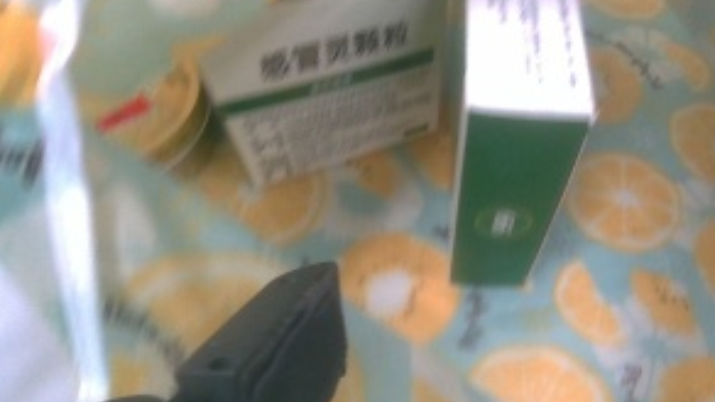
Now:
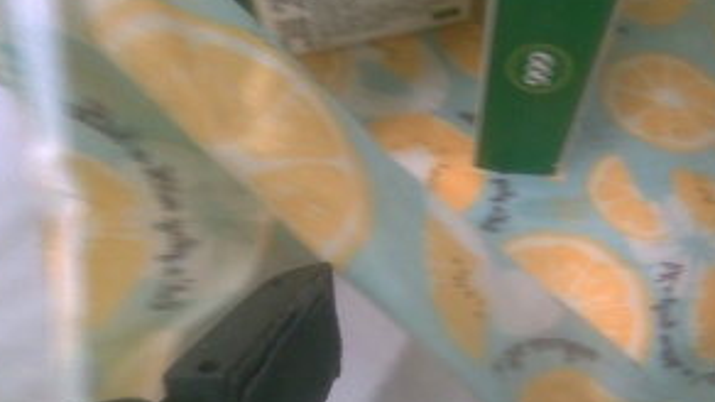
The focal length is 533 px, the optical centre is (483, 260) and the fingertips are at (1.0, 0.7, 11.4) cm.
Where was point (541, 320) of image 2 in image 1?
out of view
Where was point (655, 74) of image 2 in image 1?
[612, 175]
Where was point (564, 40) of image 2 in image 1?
[525, 200]
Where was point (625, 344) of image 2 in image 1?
out of view
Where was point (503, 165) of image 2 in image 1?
[476, 280]
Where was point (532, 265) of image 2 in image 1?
[506, 381]
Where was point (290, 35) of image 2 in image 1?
[272, 167]
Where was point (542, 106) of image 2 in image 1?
[509, 243]
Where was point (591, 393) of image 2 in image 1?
out of view
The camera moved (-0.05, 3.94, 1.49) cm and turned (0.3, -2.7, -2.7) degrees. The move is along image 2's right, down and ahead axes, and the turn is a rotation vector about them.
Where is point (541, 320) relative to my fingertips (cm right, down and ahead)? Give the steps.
In image 1: out of view, so can't triangulate
Depth ≈ 13.2 cm
Right of the camera = (x - centre x) * depth / focal length = (541 - 483) * 13.2 / 533 = 1.4 cm
Down from the camera = (y - centre y) * depth / focal length = (320 - 260) * 13.2 / 533 = 1.5 cm
Offset = (right, down, depth) - fingertips = (1.4, 1.5, 13.2) - (1.0, 0.7, 11.4) = (0.4, 0.8, 1.8) cm
Would the fingertips close on that exact spot? no
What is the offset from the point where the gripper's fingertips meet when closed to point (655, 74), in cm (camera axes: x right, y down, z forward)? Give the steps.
In image 1: (612, 175)
Lens distortion: small
With the camera's turn undone = (612, 175) rotated by (-0.3, 2.7, 2.7) degrees = (643, 184)
Parallax in y = 184 - 74 = 110 px
Pixels from centre = 184 - 260 = -76 px
Depth = (focal length * move down - pixels from centre * move ahead) / parallax = (533 * 3.94 - (-76) * 1.49) / 110 = (2100.02 - (-113.24)) / 110 = 2213.26 / 110 = 20.1 cm
Right of the camera = (x - centre x) * depth / focal length = (655 - 483) * 20.1 / 533 = 6.5 cm
Down from the camera = (y - centre y) * depth / focal length = (74 - 260) * 20.1 / 533 = -7.0 cm
Offset = (right, down, depth) - fingertips = (6.5, -7.0, 20.1) - (1.0, 0.7, 11.4) = (5.5, -7.7, 8.7) cm
Would the fingertips close on that exact spot? no
